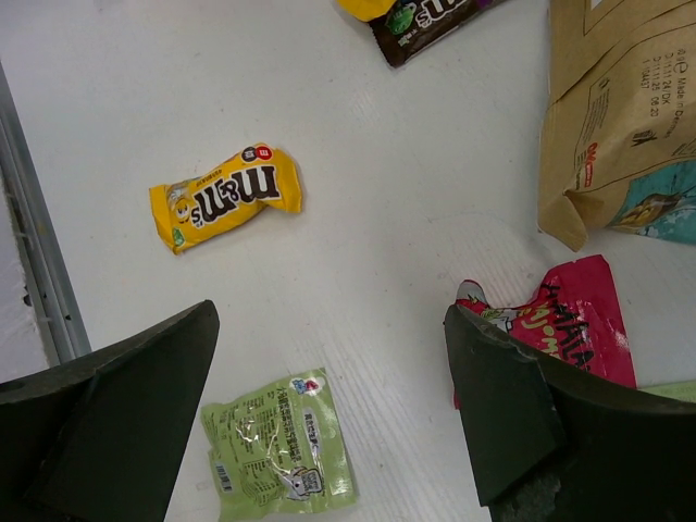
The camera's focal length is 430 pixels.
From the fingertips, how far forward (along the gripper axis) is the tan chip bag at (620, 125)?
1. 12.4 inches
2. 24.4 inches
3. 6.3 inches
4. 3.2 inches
4

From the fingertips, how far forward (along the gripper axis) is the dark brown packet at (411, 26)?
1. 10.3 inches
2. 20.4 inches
1

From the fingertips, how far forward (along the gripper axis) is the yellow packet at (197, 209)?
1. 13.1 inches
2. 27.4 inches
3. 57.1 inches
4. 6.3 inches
4

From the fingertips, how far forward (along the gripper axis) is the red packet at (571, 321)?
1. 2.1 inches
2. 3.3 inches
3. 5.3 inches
1

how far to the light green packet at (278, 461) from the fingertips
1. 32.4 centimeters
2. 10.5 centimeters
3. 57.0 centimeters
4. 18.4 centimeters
4

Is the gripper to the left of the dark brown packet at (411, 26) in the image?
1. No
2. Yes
2

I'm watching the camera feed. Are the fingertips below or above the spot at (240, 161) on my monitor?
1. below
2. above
1

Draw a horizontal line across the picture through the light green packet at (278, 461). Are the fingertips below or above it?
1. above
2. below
1

